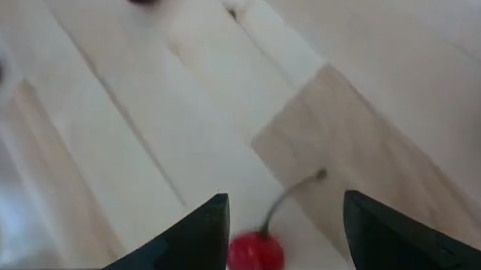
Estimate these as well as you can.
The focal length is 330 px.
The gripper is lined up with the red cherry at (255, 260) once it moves 1.0 centimetres to the left and 2.0 centimetres down.
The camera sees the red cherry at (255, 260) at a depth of 11.4 centimetres.
